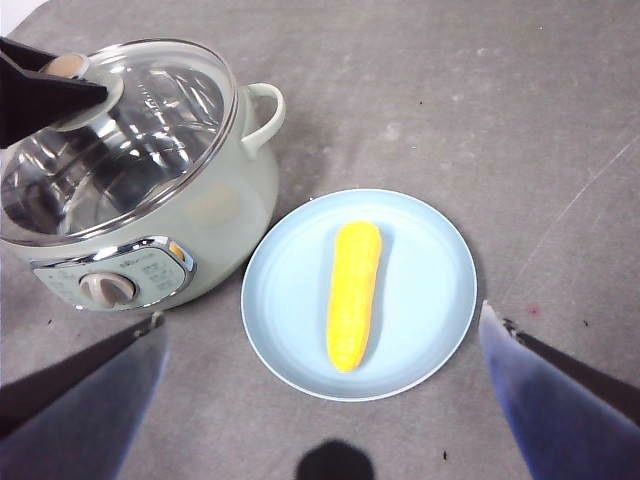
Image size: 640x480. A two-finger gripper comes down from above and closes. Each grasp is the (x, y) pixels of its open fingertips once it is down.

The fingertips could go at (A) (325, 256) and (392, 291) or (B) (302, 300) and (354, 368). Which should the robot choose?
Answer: A

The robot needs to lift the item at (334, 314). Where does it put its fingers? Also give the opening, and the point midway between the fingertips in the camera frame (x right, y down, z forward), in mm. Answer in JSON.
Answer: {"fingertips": [[323, 300], [387, 300]], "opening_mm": 57, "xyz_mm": [24, 54, 394]}

